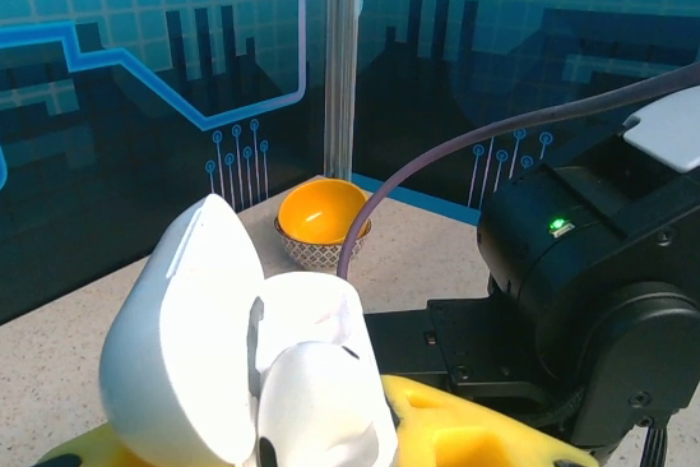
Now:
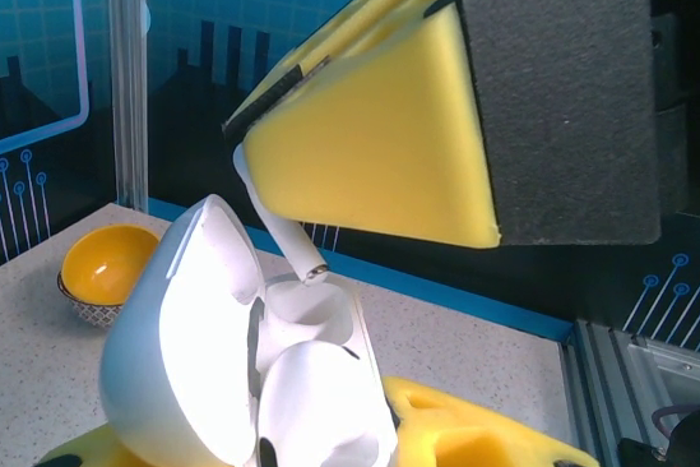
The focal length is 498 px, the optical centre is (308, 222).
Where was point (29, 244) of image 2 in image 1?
[252, 202]
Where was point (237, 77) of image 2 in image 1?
[443, 49]
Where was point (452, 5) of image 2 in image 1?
moved
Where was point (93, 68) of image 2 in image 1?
[311, 50]
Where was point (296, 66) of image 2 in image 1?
moved
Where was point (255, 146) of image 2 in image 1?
moved
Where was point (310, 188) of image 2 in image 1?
moved
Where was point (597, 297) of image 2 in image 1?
out of view
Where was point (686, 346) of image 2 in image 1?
out of view
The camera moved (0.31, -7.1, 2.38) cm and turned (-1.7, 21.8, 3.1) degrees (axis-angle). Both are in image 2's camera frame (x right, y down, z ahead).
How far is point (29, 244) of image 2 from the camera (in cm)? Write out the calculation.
In image 1: (252, 202)
Lens distortion: small
With the camera's turn undone = (252, 202) rotated by (1.7, -21.8, -3.1) degrees = (39, 193)
Parallax in y = 193 - 244 = -51 px
Pixels from centre = 193 - 222 = -29 px
Depth = (focal length × move down - pixels from centre × move ahead) / parallax = (498 × (-7.1) - (-29) × 2.38) / (-51) = (-3535.8 - (-69.02)) / (-51) = -3466.78 / (-51) = 68.0 cm
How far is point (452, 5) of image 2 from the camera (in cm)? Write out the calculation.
In image 1: it moved, so can't triangulate
Estimated depth ≈ 6.3 cm
